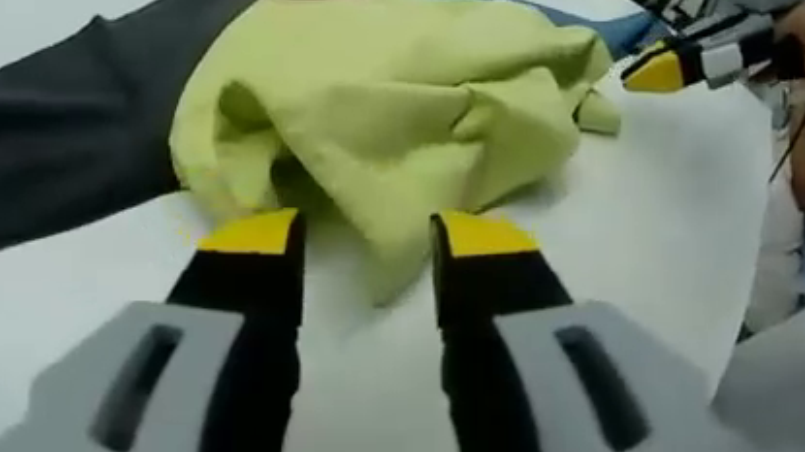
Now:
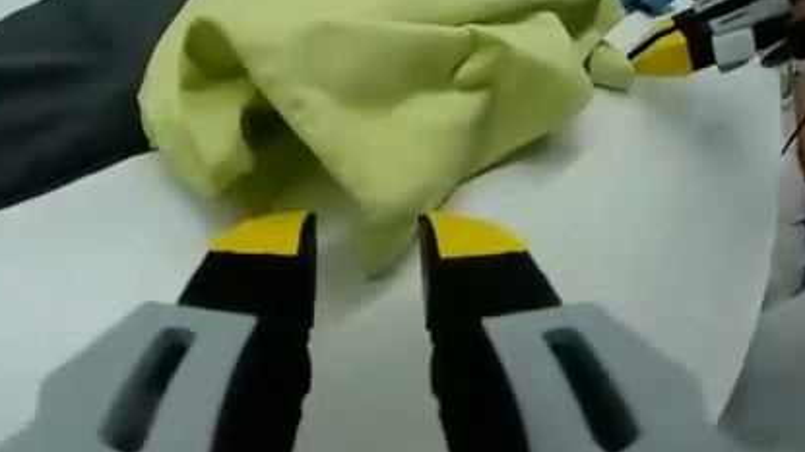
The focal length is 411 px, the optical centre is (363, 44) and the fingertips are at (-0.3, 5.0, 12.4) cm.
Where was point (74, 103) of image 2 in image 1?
[104, 144]
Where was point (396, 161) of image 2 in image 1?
[403, 206]
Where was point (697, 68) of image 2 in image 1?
[687, 84]
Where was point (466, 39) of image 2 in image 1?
[464, 97]
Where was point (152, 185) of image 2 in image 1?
[183, 221]
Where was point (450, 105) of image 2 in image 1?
[450, 156]
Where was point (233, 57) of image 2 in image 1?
[262, 114]
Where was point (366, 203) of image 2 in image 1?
[376, 242]
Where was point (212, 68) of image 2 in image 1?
[240, 121]
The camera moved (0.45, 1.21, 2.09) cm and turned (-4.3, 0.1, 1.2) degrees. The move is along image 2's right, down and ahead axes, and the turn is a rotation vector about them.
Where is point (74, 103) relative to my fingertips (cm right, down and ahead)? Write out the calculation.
Same point in image 1: (104, 144)
Lens distortion: too large to triangulate
Estimated depth ~ 15.1 cm
Right of the camera ~ -13.1 cm
Down from the camera ~ 2.7 cm
From the fingertips = (right, down, depth) - fingertips = (-13.1, 2.7, 15.1) - (-0.3, 5.0, 12.4) = (-12.8, -2.3, 2.7) cm
Is that point where the fingertips would close? no
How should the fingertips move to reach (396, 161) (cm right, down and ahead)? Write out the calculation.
Same point in image 1: (403, 206)
Lens distortion: too large to triangulate
Estimated depth ~ 13.2 cm
Right of the camera = (x - centre x) * depth / focal length = (396 - 363) * 13.2 / 411 = 1.1 cm
Down from the camera = (y - centre y) * depth / focal length = (161 - 44) * 13.2 / 411 = 3.8 cm
From the fingertips = (right, down, depth) - fingertips = (1.1, 3.8, 13.2) - (-0.3, 5.0, 12.4) = (1.4, -1.2, 0.8) cm
Is that point where the fingertips would close? maybe
